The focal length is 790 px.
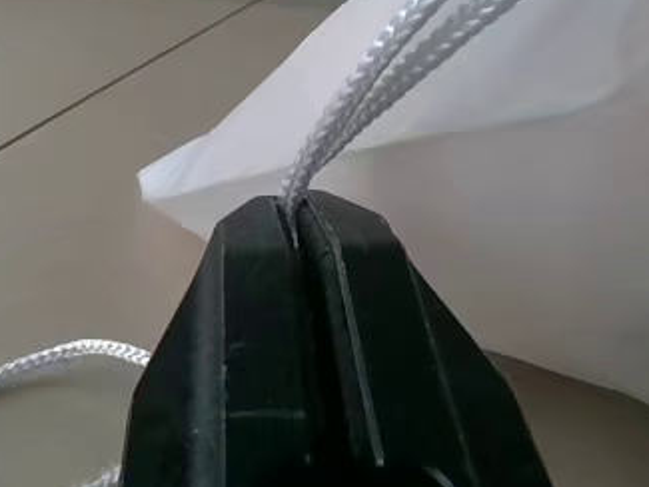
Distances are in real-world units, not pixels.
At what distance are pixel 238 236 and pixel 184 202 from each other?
0.083 metres

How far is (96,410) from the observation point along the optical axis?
0.461ft

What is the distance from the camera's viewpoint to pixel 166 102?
8.88 inches

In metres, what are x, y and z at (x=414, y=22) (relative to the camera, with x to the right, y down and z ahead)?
(0.009, -0.023, 0.082)

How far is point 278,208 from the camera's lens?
0.296ft

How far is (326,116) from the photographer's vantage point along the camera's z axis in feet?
0.305

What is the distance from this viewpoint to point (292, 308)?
0.071m

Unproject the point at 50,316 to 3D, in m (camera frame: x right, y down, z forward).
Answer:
(-0.055, 0.015, 0.155)

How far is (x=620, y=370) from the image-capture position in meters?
0.149

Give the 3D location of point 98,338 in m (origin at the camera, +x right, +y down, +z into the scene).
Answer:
(-0.044, 0.019, 0.153)

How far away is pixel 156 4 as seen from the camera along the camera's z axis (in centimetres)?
27.9

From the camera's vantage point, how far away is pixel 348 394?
6.5 centimetres

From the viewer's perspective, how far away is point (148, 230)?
0.180 metres
